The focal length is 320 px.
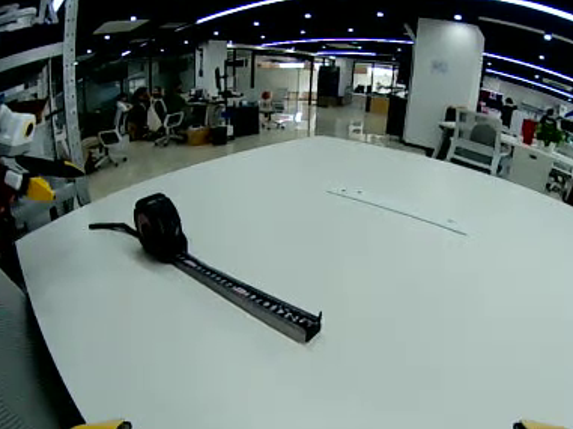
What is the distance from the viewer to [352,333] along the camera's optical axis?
0.30 m

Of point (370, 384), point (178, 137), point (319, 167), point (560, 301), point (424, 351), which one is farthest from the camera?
point (178, 137)

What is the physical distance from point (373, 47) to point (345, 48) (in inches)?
23.90

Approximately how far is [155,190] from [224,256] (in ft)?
1.28

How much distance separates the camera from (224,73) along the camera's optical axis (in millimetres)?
6225

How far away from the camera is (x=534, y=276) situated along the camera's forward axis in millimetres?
399

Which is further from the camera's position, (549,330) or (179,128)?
(179,128)

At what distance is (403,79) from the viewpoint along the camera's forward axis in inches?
221.16

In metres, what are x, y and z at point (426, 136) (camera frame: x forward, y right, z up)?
(5.157, 2.403, 1.471)

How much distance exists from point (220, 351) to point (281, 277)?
0.457ft

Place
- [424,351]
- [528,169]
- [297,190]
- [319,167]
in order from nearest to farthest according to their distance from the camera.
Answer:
[424,351] → [297,190] → [319,167] → [528,169]

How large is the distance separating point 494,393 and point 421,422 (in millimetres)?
87

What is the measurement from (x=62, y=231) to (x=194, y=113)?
5.07 m

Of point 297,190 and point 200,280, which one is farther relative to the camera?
point 297,190

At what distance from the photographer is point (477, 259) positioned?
44.4cm

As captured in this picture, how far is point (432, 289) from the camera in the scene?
0.37 m

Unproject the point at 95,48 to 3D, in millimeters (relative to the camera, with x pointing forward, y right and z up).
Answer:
(5141, -3953, 3666)

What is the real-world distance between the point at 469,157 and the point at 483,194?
7.514 ft

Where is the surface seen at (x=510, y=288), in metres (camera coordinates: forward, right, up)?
(0.371, 0.324, -0.092)

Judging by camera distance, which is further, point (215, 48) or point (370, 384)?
point (215, 48)

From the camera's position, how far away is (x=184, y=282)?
15.27 inches

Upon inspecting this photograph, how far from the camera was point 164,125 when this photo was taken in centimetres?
498.4

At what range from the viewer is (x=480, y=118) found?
2582mm
